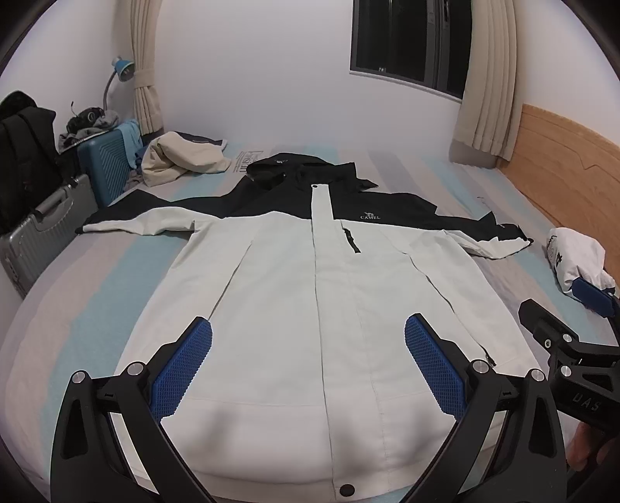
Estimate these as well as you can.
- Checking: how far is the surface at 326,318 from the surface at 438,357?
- 242 mm
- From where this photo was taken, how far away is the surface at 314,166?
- 747 mm
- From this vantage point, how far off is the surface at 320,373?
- 249 mm
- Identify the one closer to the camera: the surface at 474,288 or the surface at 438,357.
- the surface at 438,357
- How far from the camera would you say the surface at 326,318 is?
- 315 mm
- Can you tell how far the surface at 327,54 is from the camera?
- 800 mm
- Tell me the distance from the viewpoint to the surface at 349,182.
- 667 mm
